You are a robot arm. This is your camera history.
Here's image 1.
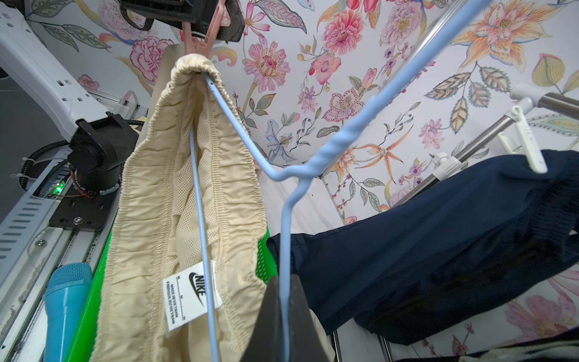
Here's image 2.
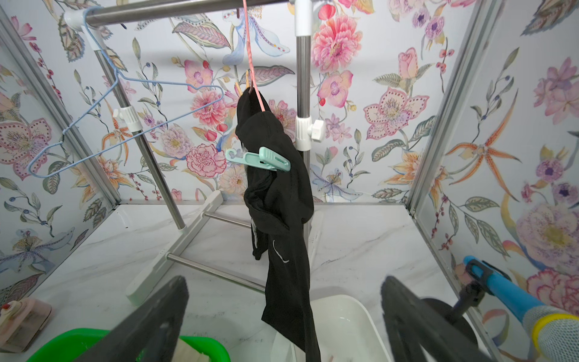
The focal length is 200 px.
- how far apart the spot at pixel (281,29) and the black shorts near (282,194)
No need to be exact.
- Just about 478 millimeters.
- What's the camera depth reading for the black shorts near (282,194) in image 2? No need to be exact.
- Somewhere near 217 millimeters.
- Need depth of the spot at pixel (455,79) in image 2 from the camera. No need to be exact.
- 514 millimeters or so.
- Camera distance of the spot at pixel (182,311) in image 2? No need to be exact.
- About 94 millimeters.
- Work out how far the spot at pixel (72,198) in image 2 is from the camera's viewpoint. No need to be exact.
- The spot at pixel (72,198) in image 2 sits about 721 millimeters away.
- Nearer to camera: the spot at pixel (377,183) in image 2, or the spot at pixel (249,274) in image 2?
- Looks like the spot at pixel (249,274) in image 2.
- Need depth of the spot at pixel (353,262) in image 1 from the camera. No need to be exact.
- Roughly 324 millimeters from the viewpoint.
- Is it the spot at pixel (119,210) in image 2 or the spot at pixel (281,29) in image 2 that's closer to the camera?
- The closer one is the spot at pixel (281,29) in image 2.
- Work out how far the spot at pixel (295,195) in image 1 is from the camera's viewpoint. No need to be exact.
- 77 millimeters.
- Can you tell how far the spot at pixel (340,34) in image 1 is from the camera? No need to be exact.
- The depth is 636 millimeters.
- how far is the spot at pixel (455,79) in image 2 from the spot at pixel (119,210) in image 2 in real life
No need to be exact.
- roughly 1175 millimeters
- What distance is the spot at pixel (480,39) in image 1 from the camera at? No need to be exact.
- Maybe 592 millimeters.
